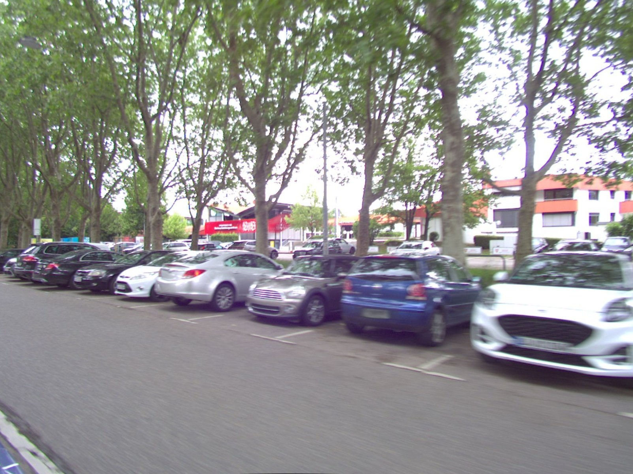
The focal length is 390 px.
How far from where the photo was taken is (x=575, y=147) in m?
19.5

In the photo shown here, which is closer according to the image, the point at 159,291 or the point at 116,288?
the point at 159,291

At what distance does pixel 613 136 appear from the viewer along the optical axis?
20057 mm

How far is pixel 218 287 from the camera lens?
29.9 ft

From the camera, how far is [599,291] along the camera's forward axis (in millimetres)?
4711

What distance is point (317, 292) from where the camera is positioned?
777 cm

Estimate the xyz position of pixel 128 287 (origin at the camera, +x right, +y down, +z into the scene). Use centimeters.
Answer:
(-516, 135, 1052)

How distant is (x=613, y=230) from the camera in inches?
1313

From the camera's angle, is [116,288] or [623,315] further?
[116,288]

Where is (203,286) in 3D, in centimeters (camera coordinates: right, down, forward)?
(-258, 109, 884)

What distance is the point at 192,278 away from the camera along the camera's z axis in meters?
8.75

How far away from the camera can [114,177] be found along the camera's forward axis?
162 ft

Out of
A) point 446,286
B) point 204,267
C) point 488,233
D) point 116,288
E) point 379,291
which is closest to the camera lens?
point 446,286

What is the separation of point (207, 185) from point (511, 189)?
985 inches

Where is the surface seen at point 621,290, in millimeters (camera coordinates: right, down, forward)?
(3446, 593, 4711)

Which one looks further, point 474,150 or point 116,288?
point 474,150

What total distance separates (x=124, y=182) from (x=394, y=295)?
43.0 meters

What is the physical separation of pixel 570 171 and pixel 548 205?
81.9 feet

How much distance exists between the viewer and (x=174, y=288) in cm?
883

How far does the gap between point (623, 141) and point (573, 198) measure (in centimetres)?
2776

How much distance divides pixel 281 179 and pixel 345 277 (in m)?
17.1

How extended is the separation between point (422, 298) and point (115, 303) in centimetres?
820

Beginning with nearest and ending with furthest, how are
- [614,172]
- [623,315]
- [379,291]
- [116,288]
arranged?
[623,315] → [379,291] → [116,288] → [614,172]
